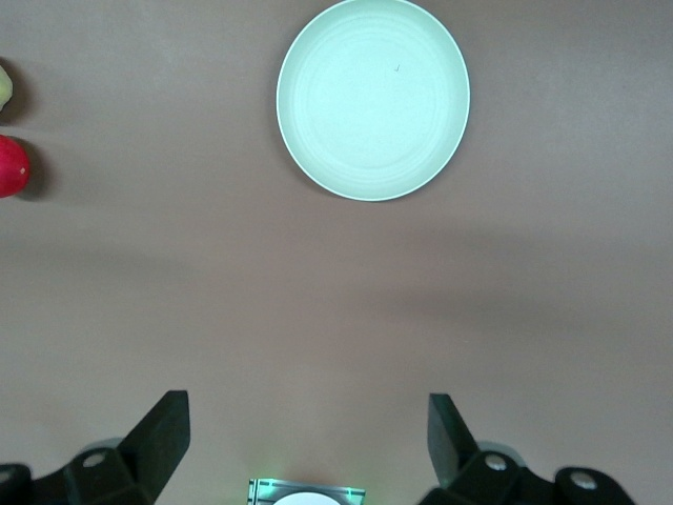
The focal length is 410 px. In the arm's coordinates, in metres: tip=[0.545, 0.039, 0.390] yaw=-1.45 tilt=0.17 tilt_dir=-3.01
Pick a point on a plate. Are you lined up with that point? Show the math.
Plate: pixel (372, 94)
Going straight down, the gripper lands at: (327, 217)
Offset right in the picture ≈ 0.058 m
Offset up in the picture ≈ 0.152 m
Picture right, in the arm's axes = (cos(yaw), sin(yaw)) = (cos(-1.45), sin(-1.45)) = (0.121, -0.993)
Picture up, in the arm's axes = (-sin(yaw), cos(yaw)) = (0.993, 0.121)
Move = offset right · picture right + offset up · picture up = 0.058 · (0.121, -0.993) + 0.152 · (0.993, 0.121) = (0.158, -0.039) m
New position = tip + move = (0.545, 0.039) + (0.158, -0.039) = (0.703, 0.000) m
Distance to move = √(0.158² + (-0.039)²) = 0.163 m
Lined up (within 0.02 m)? 0.163 ≥ 0.02, so no
